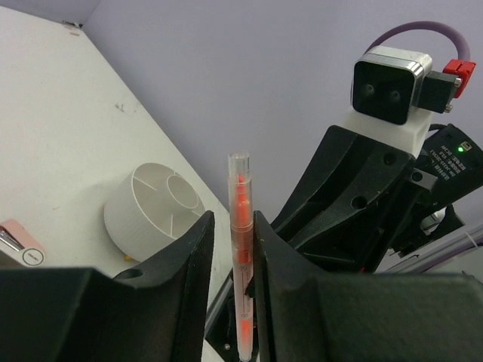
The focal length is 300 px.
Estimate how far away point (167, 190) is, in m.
0.428
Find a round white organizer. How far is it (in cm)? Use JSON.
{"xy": [124, 219], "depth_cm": 40.7}
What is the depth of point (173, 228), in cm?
43.9
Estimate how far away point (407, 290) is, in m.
0.032
